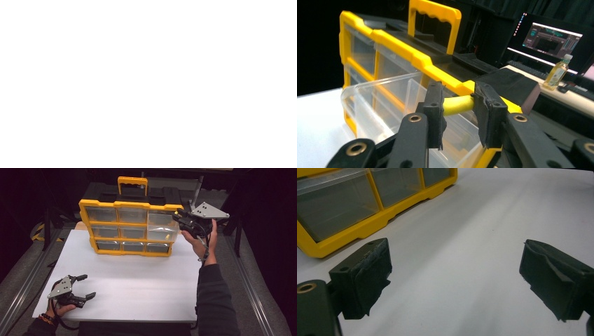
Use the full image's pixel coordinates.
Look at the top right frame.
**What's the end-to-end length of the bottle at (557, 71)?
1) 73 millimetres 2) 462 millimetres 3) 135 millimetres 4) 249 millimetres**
4) 249 millimetres

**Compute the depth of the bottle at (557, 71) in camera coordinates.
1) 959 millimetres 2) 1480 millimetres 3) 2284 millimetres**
1) 959 millimetres

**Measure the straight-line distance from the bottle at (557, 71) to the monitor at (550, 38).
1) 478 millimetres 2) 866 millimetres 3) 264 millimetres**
1) 478 millimetres

